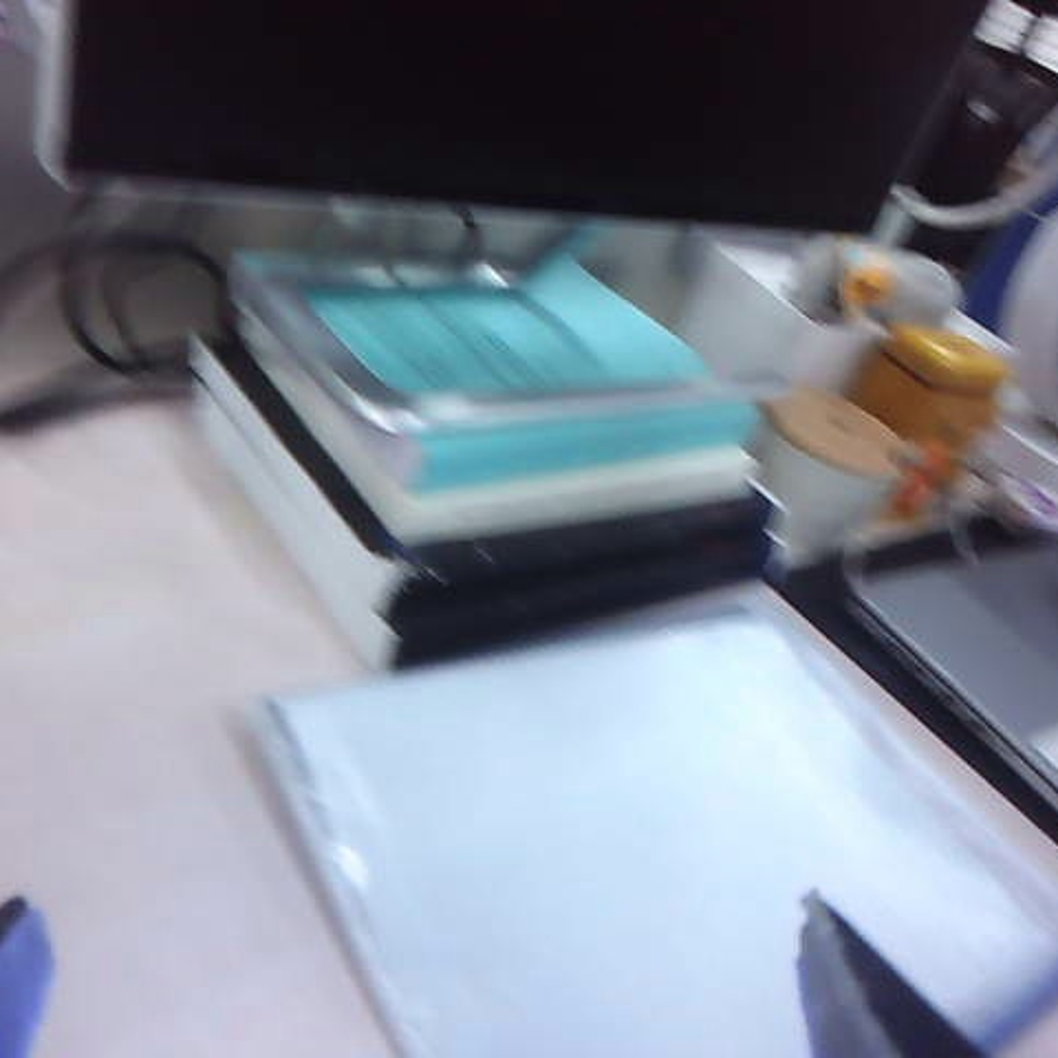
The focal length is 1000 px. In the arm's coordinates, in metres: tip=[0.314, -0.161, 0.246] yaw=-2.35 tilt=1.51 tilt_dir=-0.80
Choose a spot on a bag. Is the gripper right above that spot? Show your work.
Bag: at (646, 838)
Where the gripper would land: below the image
Gap right in the image ≈ 0.131 m
Gap up in the image ≈ 0.230 m
Image right, in the arm's axes = (cos(yaw), sin(yaw)) = (cos(-2.35), sin(-2.35)) = (-0.703, -0.711)
Image up, in the arm's axes = (-sin(yaw), cos(yaw)) = (0.711, -0.703)
Move = gap right × image right + gap up × image up = 0.131 × (-0.703, -0.711) + 0.230 × (0.711, -0.703) = (0.071, -0.255) m
Goal = tip + move = (0.314, -0.161) + (0.071, -0.255) = (0.385, -0.416) m
Length of the move = √(0.071² + (-0.255)²) = 0.265 m
Lined up (within 0.02 m)? 0.265 ≥ 0.02, so no
